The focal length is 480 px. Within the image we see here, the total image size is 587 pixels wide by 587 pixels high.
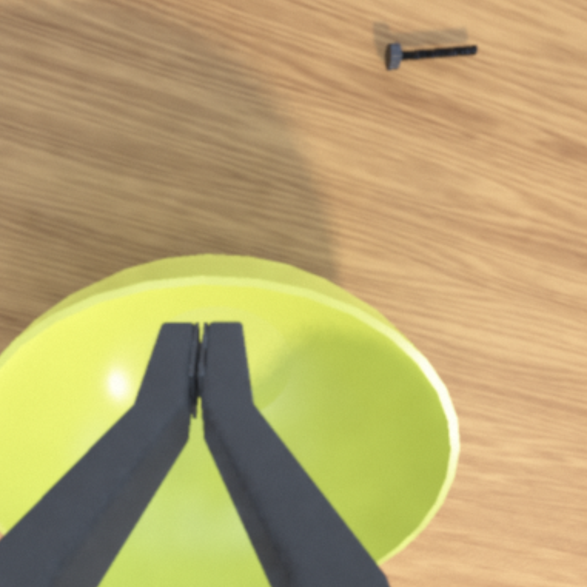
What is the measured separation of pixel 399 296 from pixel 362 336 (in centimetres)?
4.0

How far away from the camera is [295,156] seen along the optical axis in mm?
203

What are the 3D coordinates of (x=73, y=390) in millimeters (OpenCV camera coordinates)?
(-109, 48, 227)

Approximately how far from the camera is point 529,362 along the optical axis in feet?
0.928

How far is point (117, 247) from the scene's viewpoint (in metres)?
0.215

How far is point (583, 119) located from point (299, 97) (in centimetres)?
12.0

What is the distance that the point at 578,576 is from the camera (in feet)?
1.353

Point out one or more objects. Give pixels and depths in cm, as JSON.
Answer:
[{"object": "bolt", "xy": [421, 54], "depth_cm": 18.3}, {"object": "bowl", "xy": [298, 384], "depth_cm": 26.5}]

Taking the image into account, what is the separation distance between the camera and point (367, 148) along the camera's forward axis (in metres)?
0.206

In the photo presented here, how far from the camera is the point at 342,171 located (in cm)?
21.0

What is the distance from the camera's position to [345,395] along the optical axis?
25.5cm

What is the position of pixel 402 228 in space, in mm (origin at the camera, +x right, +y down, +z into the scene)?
(51, -30, 228)

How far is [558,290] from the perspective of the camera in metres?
0.258

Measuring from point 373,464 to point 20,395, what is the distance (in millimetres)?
172
